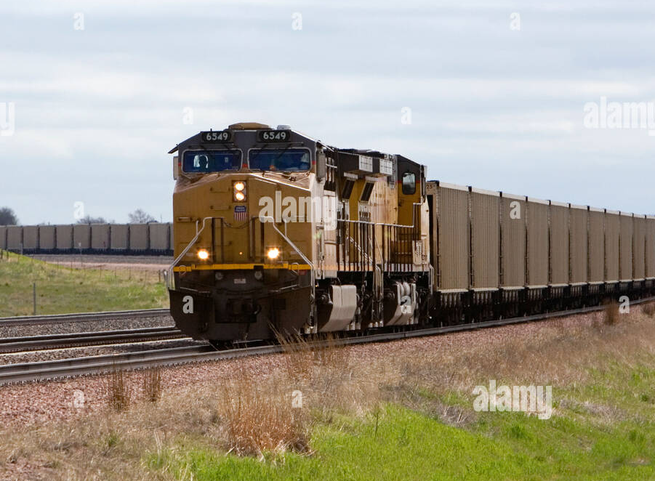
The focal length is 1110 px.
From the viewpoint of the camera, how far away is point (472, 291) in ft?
99.2

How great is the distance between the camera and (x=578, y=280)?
39.9m

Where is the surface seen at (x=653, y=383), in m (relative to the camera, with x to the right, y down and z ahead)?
(6.92, 3.03, 23.70)

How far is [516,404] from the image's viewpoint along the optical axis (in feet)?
59.3

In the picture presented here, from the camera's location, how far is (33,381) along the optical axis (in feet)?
48.7

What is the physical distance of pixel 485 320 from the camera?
110 feet

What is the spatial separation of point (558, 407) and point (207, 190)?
751 centimetres

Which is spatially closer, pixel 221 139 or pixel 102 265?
pixel 221 139

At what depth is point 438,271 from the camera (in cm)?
2760

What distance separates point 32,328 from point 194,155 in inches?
327

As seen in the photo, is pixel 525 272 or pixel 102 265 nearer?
pixel 525 272

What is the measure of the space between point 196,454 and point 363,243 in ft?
40.4

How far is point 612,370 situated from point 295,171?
8.31 metres

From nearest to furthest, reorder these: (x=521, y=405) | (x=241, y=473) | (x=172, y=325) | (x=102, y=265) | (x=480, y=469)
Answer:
(x=241, y=473) < (x=480, y=469) < (x=521, y=405) < (x=172, y=325) < (x=102, y=265)

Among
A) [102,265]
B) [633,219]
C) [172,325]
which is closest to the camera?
[172,325]

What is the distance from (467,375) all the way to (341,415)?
4.92 meters

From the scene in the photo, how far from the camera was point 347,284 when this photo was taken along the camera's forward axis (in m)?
22.5

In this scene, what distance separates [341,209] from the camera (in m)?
22.3

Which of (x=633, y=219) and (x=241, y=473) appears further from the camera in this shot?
(x=633, y=219)

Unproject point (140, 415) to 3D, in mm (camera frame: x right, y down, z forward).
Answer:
(-2120, 1993, 12526)

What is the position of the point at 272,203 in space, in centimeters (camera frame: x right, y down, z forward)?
(-100, -68, 2041)

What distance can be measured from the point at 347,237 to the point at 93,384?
869 centimetres

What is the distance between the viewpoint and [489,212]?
31.8 meters
